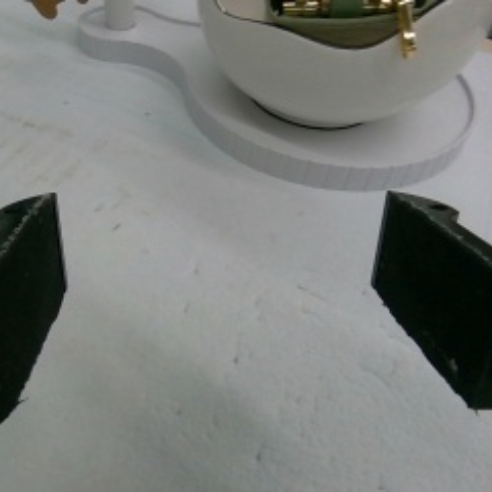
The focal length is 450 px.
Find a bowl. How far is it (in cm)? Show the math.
Location: (335, 70)
Endpoints: (218, 63), (466, 63)
Span in pixels = 466 - 218 = 248 px
Actual span: about 10.8 cm
Depth = focal length * actual span / span in pixels = 450 * 10.8 / 248 = 19.6 cm
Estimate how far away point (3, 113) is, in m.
0.25
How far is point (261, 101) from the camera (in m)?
0.22
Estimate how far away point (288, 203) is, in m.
0.21
